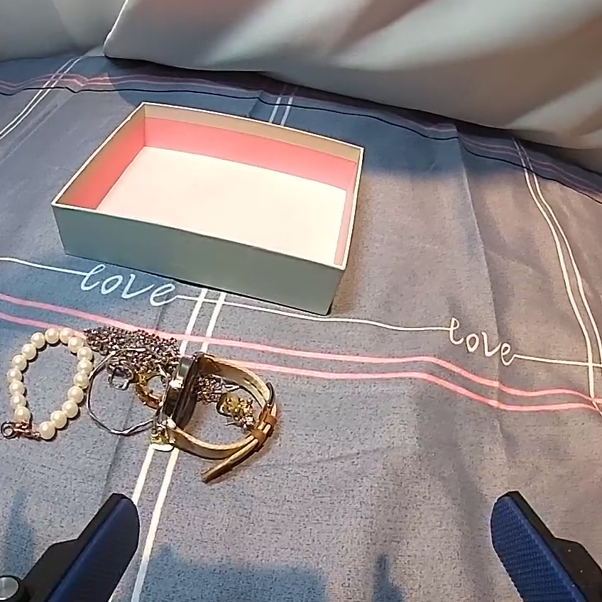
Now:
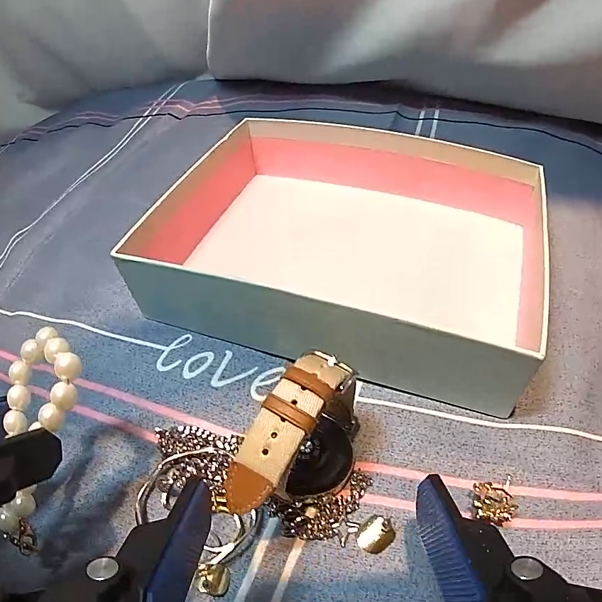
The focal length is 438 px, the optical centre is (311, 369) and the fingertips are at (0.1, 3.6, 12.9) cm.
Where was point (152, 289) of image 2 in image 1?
[80, 230]
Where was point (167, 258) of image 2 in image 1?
[90, 207]
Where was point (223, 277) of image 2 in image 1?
[137, 220]
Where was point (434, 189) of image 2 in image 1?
[280, 162]
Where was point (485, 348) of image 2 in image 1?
[307, 263]
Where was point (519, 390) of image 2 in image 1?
[331, 295]
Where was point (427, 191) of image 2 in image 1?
[274, 163]
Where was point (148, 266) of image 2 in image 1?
[78, 212]
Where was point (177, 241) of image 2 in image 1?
[91, 195]
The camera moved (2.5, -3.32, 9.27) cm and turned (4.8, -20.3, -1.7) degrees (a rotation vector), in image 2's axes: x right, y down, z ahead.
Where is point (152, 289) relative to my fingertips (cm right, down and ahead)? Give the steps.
Match in image 1: (80, 230)
Lens distortion: too large to triangulate
Depth by eye ≈ 20.4 cm
Right of the camera ≈ -7.9 cm
Down from the camera ≈ -4.0 cm
From the fingertips = (right, down, depth) − fingertips = (-7.9, -4.0, 20.4) − (0.1, 3.6, 12.9) = (-8.0, -7.6, 7.5) cm
Would the fingertips close on that exact spot? no
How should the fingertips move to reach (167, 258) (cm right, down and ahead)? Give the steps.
Match in image 1: (90, 207)
Lens distortion: too large to triangulate
Depth by eye ≈ 23.6 cm
Right of the camera ≈ -8.3 cm
Down from the camera ≈ -6.4 cm
From the fingertips = (right, down, depth) − fingertips = (-8.3, -6.4, 23.6) − (0.1, 3.6, 12.9) = (-8.4, -10.0, 10.7) cm
Would the fingertips close on that exact spot? no
